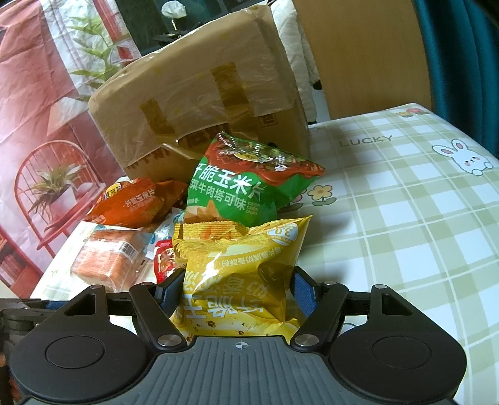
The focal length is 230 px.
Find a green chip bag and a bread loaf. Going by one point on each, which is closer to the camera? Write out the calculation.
Green chip bag: at (249, 193), depth ≈ 18.8 cm
Bread loaf: at (105, 258), depth ≈ 26.4 cm
Compare the depths: 18.8 < 26.4
Answer: green chip bag
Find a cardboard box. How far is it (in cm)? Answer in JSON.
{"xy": [199, 103], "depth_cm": 25.2}
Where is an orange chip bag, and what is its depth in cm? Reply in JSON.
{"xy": [137, 202], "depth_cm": 26.6}
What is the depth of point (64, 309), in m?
0.061
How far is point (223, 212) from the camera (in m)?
0.196
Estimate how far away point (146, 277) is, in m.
0.274
